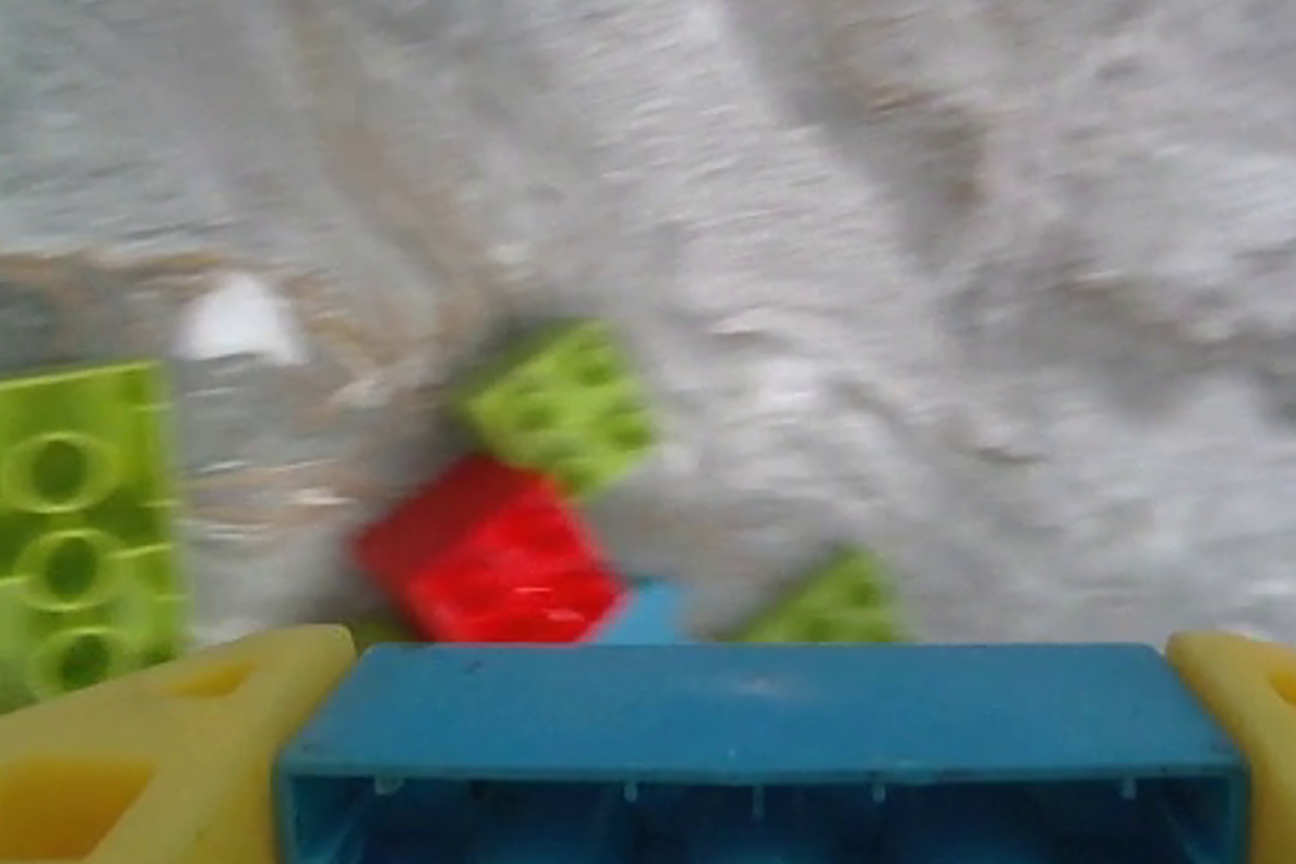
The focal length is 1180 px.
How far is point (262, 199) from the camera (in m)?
0.226
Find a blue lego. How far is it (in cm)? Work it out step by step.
Location: (733, 811)
Opposite edges: (280, 811), (1246, 811)
Apparent span = 1246 - 280 = 966 px
True span ≈ 6.1 cm
Depth = focal length × true span / apparent span = 1180 × 6.1 / 966 = 7.5 cm
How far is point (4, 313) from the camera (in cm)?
20.0
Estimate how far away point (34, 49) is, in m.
0.204
